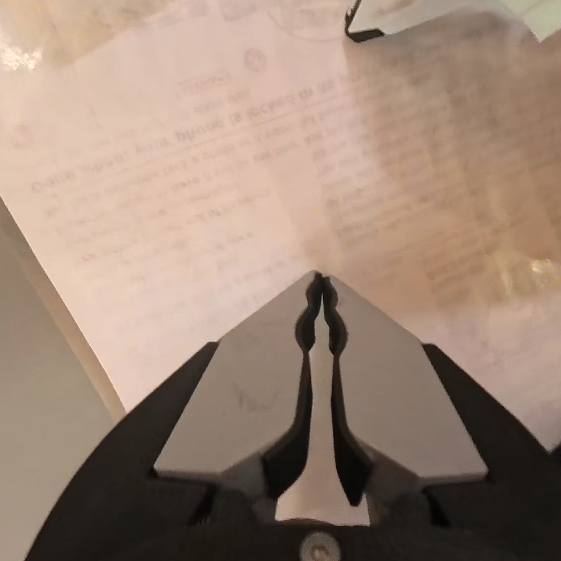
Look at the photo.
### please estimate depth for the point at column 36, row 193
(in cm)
It's roughly 14.4 cm from the lens.

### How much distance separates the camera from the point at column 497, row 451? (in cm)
Roughly 6.0 cm.

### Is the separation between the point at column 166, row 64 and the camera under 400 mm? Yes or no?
Yes

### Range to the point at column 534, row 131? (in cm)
The depth is 14.9 cm.

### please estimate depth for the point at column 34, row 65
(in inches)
The depth is 5.5 in.

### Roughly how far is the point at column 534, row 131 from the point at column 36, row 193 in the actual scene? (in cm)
Just about 20.4 cm.

